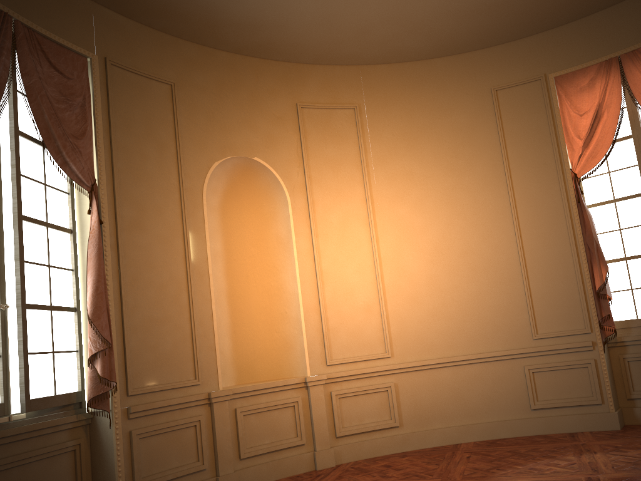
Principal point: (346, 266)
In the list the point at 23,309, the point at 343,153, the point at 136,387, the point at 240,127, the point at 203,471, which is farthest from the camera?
the point at 343,153

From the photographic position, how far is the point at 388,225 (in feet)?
19.9

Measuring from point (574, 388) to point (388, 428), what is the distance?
1.95 meters

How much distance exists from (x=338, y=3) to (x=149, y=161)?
88.9 inches

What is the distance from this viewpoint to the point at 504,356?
19.2 feet

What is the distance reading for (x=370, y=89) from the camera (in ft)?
20.7

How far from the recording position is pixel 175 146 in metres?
5.11

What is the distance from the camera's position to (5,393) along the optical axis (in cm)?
362

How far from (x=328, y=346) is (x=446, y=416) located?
146cm

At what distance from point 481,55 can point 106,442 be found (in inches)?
214

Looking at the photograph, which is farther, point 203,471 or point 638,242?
point 638,242

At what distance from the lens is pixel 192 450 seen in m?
4.68

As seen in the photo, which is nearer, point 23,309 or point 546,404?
point 23,309

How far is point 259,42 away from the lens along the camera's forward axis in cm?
562

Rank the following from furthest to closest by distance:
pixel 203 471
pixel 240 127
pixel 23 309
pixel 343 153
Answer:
1. pixel 343 153
2. pixel 240 127
3. pixel 203 471
4. pixel 23 309

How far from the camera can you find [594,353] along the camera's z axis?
5.64 meters

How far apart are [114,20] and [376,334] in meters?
3.84

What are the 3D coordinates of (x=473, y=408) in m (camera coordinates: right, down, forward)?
(1.34, 1.50, 5.84)

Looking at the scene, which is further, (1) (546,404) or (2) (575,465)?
(1) (546,404)

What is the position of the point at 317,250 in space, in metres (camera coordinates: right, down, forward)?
(-0.30, -0.16, 5.79)

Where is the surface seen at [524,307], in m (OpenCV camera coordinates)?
(1.89, 0.44, 5.90)

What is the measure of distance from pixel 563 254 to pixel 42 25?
5140 mm

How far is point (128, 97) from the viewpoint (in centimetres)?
482
